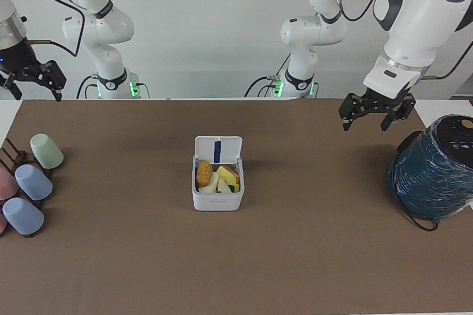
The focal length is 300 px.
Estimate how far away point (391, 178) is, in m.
0.977
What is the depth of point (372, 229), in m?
0.927
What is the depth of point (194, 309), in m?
0.788
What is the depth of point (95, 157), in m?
1.065
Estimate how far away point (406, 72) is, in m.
0.553
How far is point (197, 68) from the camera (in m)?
1.904
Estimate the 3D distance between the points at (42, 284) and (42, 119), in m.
0.619
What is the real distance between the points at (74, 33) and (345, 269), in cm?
117.1
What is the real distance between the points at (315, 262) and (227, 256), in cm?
25.0
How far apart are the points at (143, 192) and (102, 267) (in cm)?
25.2
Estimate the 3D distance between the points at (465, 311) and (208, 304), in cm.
68.2
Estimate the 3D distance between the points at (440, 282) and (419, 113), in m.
0.673
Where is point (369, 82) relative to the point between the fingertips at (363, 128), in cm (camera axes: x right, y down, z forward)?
-8.0, -6.7, -17.9
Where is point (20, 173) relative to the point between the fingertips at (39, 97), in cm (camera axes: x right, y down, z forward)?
-14.7, 18.4, 16.5
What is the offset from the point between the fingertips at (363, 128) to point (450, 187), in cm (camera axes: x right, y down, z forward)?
26.8, 15.0, 7.1
